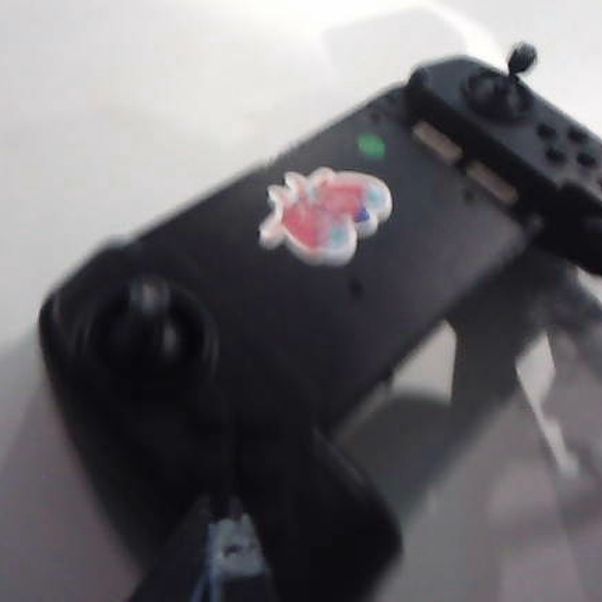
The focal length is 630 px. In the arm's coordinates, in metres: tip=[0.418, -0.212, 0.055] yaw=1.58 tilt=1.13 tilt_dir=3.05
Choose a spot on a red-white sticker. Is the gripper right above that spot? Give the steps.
Red-white sticker: at (328, 211)
Spot straight below the gripper: below the picture
Error right in the picture ~ 0.037 m
Error up in the picture ~ 0.111 m
Picture right, in the arm's axes = (cos(yaw), sin(yaw)) = (cos(1.58), sin(1.58)) = (-0.009, 1.000)
Picture up, in the arm's axes = (-sin(yaw), cos(yaw)) = (-1.000, -0.009)
Move = error right * picture right + error up * picture up = 0.037 * (-0.009, 1.000) + 0.111 * (-1.000, -0.009) = (-0.111, 0.036) m
Target = tip + move = (0.418, -0.212) + (-0.111, 0.036) = (0.307, -0.176) m
Length of the move = sqrt((-0.111)**2 + 0.036**2) = 0.117 m
Lined up (within 0.02 m)? 0.117 >= 0.02, so no
